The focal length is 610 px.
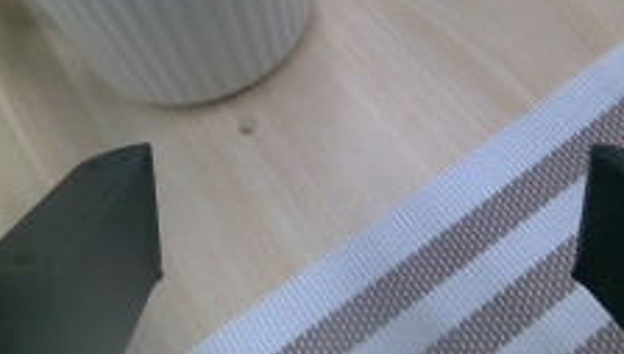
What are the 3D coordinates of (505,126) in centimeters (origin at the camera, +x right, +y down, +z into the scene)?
(6.1, -1.6, 19.0)

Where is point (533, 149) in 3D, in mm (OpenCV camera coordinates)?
(68, -9, 186)

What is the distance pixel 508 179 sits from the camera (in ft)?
0.598

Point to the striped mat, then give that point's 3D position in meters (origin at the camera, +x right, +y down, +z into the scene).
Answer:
[502, 338], at (0.051, 0.043, 0.164)

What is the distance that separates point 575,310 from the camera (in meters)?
0.165

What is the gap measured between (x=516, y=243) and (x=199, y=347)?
0.095 metres

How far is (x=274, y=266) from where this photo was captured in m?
0.180

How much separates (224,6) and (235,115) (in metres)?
0.047

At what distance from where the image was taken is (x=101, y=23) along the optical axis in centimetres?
16.0

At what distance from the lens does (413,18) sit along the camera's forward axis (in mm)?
212

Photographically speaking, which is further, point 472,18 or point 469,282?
point 472,18

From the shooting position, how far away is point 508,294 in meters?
0.169

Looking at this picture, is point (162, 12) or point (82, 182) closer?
point (82, 182)

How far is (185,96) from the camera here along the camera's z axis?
0.641ft

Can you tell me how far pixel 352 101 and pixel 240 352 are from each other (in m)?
0.086

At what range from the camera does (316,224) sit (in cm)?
18.4

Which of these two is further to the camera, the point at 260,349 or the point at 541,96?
the point at 541,96
